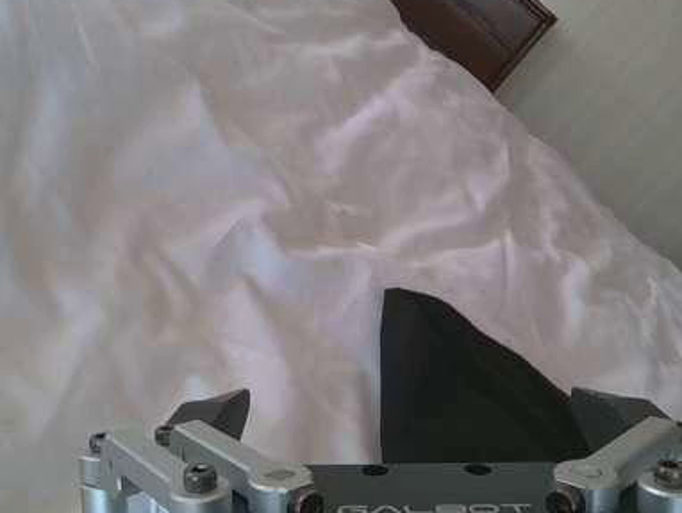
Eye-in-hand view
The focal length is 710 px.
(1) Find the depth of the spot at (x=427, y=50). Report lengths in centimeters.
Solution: Somewhere near 144.9 centimeters.
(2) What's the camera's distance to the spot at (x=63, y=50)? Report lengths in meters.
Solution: About 0.384 meters.
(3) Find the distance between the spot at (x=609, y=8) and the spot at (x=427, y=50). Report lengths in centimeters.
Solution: Approximately 222.0 centimeters.
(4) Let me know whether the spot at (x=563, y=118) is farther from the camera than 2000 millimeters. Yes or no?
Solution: yes
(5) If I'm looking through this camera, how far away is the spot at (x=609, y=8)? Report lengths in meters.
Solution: Close to 3.234 meters.
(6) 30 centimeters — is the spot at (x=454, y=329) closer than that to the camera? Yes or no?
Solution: no
